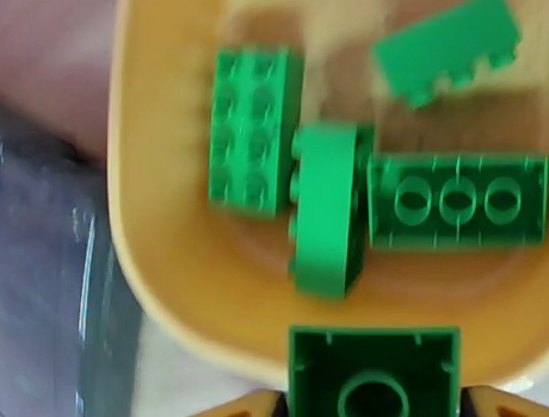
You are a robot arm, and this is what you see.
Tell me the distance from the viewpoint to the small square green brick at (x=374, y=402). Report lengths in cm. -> approx. 9.3 cm
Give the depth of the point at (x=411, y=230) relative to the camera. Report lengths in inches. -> approx. 6.8 in
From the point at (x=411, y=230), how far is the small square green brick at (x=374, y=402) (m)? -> approx. 0.091 m
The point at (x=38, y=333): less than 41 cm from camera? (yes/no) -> yes
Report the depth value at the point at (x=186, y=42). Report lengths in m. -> approx. 0.189 m
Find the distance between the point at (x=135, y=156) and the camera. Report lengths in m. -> approx. 0.176 m
